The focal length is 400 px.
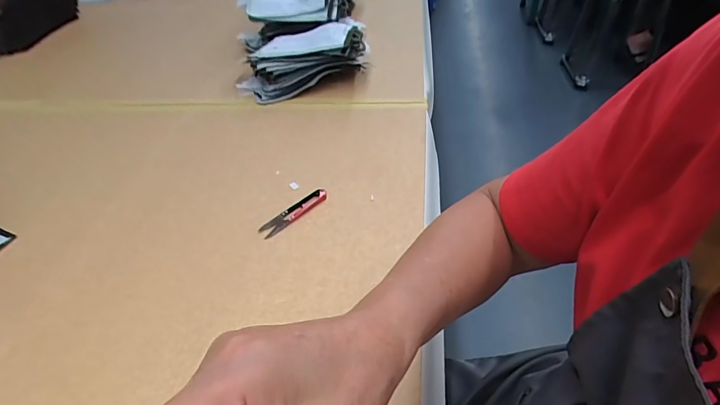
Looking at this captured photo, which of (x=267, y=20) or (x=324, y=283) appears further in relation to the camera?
(x=267, y=20)

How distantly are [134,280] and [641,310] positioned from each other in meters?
0.502

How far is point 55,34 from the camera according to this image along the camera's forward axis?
39.60 inches

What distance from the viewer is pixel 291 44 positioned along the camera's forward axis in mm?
786

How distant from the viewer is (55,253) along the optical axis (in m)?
0.523

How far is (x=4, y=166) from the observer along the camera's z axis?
668 mm

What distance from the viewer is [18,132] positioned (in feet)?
2.422

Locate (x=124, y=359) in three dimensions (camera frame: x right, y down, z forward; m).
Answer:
(-0.245, 0.163, 0.416)

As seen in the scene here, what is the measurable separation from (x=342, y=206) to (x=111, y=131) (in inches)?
18.04

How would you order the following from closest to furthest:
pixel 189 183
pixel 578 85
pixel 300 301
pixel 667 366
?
1. pixel 667 366
2. pixel 300 301
3. pixel 189 183
4. pixel 578 85

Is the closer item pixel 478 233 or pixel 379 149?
pixel 478 233

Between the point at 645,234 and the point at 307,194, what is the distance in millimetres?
410

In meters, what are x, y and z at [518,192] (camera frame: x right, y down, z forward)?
(0.127, -0.008, 0.321)

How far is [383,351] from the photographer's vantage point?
0.188 meters

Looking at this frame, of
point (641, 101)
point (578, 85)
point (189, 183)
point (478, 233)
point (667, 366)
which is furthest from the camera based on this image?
point (578, 85)

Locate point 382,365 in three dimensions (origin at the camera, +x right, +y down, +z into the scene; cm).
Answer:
(1.0, 7.5, 18.3)

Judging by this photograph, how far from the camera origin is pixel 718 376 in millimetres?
186

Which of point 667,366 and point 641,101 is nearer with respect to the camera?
point 667,366

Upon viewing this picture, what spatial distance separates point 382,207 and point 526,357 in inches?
9.88

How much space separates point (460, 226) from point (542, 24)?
8.126 ft

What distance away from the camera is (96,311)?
46.0cm

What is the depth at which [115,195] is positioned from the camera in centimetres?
60.0

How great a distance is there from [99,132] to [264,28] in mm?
414
